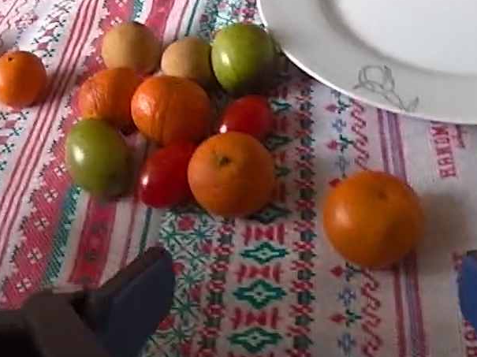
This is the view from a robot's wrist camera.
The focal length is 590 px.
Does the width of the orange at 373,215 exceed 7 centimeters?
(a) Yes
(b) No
(b) No
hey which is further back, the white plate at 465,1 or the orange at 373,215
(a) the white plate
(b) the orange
(a) the white plate
